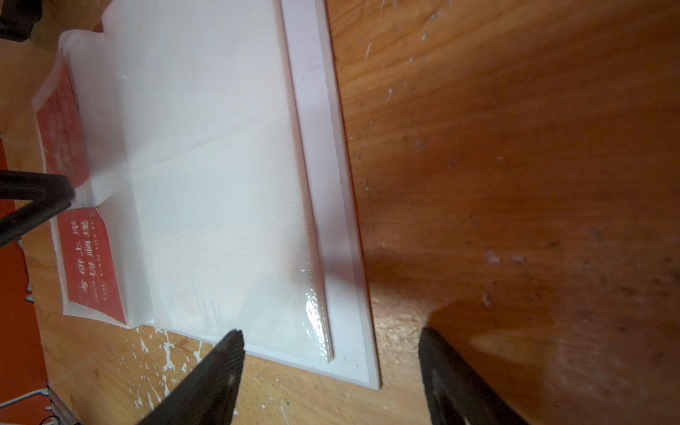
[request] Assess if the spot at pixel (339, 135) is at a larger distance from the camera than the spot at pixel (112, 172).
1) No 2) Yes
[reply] 1
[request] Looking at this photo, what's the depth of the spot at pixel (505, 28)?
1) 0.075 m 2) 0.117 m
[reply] 1
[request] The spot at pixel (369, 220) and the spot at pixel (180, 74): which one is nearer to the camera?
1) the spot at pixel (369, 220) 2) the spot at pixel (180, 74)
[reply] 1
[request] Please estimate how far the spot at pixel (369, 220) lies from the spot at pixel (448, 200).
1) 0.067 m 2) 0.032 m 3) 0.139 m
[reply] 2
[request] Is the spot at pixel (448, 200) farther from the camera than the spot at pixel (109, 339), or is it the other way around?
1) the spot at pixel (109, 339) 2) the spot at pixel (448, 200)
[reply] 1
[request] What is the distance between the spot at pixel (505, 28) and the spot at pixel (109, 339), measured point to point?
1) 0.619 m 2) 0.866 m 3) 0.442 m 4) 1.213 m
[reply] 3
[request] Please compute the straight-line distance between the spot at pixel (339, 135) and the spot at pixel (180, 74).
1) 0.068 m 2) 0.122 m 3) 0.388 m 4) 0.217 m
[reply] 2
